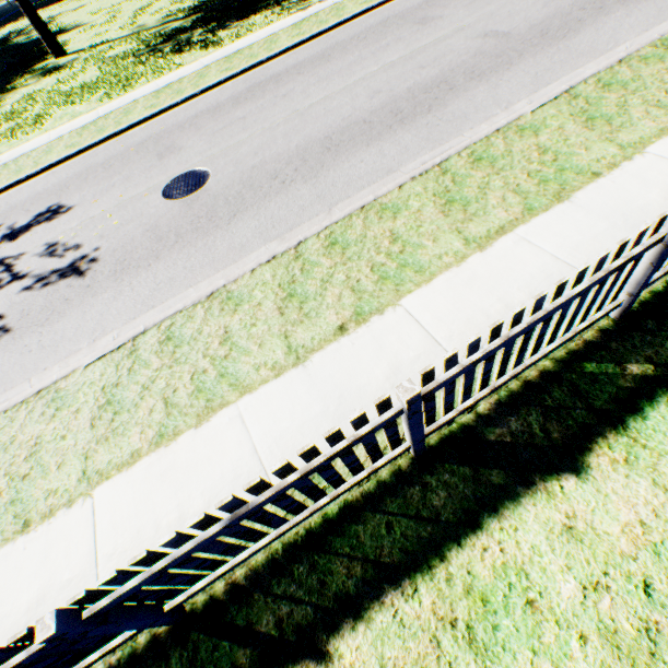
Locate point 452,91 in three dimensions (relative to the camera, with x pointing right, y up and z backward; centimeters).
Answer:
(241, 495, -720)

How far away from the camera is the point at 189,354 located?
4.57 meters

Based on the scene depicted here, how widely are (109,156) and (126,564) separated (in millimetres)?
10508

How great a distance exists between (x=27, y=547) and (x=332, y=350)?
3745 mm

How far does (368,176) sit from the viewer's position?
20.2ft

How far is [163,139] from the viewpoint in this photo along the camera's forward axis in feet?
31.2

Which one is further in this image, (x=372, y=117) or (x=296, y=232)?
(x=372, y=117)

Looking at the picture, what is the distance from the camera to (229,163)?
304 inches

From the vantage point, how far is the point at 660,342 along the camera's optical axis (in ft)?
10.9

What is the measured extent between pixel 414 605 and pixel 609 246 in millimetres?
4186

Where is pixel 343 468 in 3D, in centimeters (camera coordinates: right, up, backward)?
(9, -126, -326)

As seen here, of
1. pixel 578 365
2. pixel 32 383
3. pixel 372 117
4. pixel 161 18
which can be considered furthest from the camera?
pixel 161 18

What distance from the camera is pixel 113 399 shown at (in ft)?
14.6

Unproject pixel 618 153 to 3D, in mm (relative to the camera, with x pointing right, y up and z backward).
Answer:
(3895, 2466, -4817)

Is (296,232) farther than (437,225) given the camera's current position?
Yes

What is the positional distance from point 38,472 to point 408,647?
4.32 meters

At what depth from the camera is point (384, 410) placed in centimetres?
240

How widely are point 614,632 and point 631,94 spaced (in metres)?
7.13

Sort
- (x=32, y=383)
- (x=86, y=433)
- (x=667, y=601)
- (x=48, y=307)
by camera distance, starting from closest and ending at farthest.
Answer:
(x=667, y=601) → (x=86, y=433) → (x=32, y=383) → (x=48, y=307)

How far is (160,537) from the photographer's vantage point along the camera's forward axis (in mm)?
3306

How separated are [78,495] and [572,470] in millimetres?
4872

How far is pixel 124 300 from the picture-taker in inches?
228

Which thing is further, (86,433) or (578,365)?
(86,433)
